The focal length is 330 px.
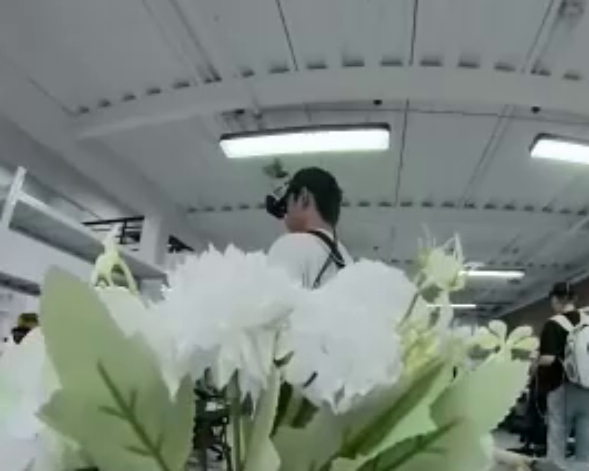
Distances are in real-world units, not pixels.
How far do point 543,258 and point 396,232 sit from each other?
8.117 ft

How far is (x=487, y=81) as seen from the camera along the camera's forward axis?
1976 mm

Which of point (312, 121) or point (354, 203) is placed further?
point (354, 203)

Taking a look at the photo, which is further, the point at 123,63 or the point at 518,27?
the point at 123,63

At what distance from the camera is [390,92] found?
6.868ft

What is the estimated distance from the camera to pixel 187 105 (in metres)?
2.38

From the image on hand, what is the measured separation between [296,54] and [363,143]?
71.9 centimetres

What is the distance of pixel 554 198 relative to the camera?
325.3 cm

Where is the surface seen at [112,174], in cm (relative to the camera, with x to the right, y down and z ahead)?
(-176.8, -64.5, 320.7)

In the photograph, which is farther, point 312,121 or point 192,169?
point 192,169

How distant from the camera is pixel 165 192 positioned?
12.926 ft

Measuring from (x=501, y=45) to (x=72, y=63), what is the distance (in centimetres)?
280.6

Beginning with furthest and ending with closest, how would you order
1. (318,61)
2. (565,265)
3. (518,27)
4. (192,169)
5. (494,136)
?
1. (565,265)
2. (192,169)
3. (494,136)
4. (318,61)
5. (518,27)

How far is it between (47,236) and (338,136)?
2205 mm

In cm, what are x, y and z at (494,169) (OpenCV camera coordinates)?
(191.2, -71.5, 300.7)

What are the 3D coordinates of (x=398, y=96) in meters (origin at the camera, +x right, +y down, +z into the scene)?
(0.636, -0.901, 2.078)

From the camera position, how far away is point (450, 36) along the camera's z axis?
184.5 centimetres

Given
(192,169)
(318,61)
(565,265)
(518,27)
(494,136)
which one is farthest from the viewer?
(565,265)

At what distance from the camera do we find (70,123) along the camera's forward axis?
2.67 m

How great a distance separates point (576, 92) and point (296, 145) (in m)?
1.98

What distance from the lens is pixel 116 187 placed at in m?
3.28

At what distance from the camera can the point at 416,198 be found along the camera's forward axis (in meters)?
3.73

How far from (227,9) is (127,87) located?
1.04 meters
